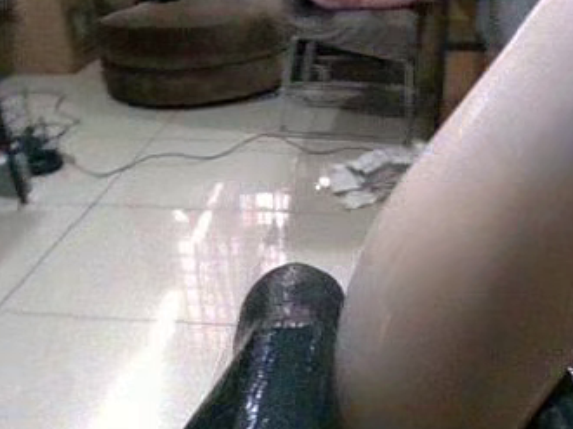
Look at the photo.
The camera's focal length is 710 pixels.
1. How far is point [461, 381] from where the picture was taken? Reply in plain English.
Point [461, 381] is at a depth of 0.059 m.
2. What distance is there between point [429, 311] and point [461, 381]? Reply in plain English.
The distance separating point [429, 311] and point [461, 381] is roughly 0.007 m.
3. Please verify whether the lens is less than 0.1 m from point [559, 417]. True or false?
true
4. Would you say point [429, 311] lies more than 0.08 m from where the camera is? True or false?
false
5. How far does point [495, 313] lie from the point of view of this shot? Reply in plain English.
The image puts point [495, 313] at a depth of 0.056 m.
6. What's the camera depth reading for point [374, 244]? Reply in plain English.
Seen from the camera, point [374, 244] lies at a depth of 0.069 m.
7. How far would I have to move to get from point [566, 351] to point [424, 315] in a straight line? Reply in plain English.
The segment joining point [566, 351] and point [424, 315] has a length of 0.013 m.
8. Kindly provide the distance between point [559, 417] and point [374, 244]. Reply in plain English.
The segment joining point [559, 417] and point [374, 244] has a length of 0.024 m.
